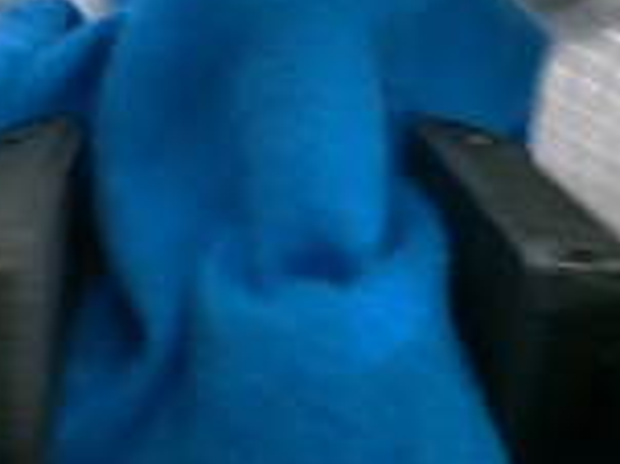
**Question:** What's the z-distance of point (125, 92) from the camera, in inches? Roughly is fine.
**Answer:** 3 in.

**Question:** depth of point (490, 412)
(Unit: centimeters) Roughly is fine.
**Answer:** It's 8 cm away.

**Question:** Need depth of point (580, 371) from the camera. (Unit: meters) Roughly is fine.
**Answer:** Somewhere near 0.07 m.

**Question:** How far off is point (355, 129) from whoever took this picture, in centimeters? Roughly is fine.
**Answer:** 8 cm.

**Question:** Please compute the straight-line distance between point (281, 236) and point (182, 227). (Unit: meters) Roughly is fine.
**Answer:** ~0.01 m

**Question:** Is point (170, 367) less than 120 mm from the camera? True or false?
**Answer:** true

